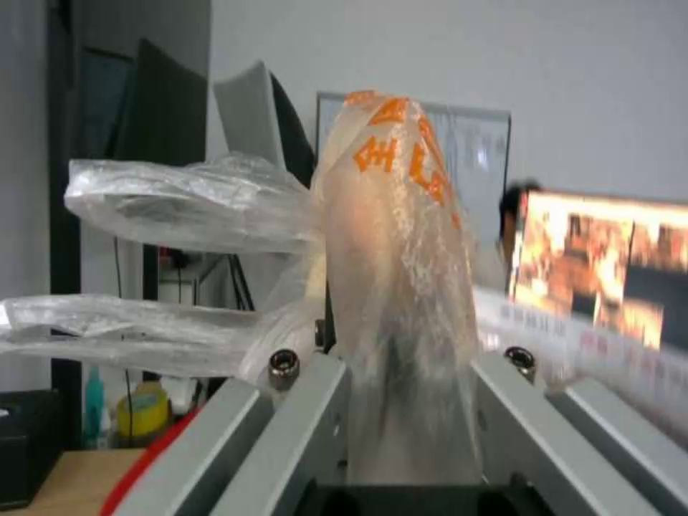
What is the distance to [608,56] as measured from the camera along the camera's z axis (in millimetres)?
2772

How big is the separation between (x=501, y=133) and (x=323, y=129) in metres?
1.480

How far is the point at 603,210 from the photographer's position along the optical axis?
3.602 feet

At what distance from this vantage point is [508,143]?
2.908m

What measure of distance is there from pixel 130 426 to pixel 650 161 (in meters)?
3.916

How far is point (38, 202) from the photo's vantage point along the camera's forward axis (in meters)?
0.778

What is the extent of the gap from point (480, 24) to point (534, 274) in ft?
7.024

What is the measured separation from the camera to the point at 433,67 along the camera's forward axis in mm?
2802

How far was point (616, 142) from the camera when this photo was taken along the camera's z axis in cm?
291.9

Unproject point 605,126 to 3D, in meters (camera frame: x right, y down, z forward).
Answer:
(2.195, -0.838, 2.888)

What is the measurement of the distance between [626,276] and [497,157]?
2.050 m

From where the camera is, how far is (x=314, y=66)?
2.763 metres

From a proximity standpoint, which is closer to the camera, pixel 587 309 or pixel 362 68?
pixel 587 309

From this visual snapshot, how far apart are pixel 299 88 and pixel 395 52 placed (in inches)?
31.56

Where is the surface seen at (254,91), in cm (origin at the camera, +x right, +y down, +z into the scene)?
(-38.6, -54.9, 151.3)

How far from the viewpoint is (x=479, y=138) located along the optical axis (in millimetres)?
2888

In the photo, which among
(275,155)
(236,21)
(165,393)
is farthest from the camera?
(236,21)

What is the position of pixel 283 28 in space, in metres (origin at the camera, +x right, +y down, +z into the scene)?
(-0.468, -1.350, 2.701)

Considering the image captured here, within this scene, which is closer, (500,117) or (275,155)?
(275,155)

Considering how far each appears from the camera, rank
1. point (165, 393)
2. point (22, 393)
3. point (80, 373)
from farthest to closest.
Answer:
point (165, 393) → point (80, 373) → point (22, 393)

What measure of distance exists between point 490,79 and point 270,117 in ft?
6.926

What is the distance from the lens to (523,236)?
1.235 m

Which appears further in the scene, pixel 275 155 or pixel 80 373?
pixel 275 155
